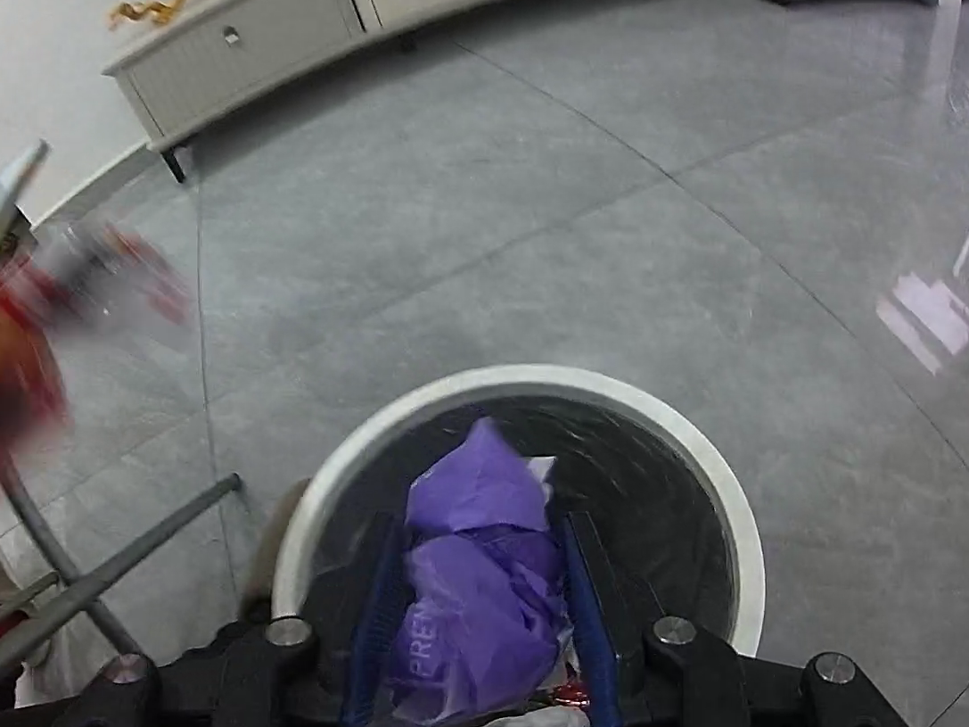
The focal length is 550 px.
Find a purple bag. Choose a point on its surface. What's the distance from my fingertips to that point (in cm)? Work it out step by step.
Where the fingertips would meet: at (485, 542), depth ≈ 12.9 cm
Purple bag: at (476, 644), depth ≈ 9.1 cm
Forward = object depth − fingertip depth = 9.1 − 12.9 = -3.8 cm
Right of the fingertips ≈ -0.2 cm
Down from the fingertips ≈ 0.9 cm
Straight-line distance = √(forward² + right² + down²) = √((-3.8)² + (-0.2)² + 0.9²) = 3.9 cm
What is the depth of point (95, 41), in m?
1.036
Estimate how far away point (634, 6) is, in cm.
130.2
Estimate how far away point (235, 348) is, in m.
0.797
